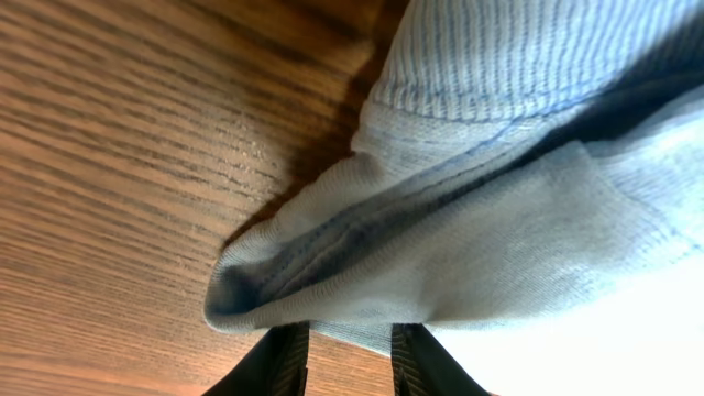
Before approaching the gray garment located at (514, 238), the arm must first move 33 mm to the right and 33 mm up.
Seen from the camera, the gray garment lies at a depth of 72 mm.
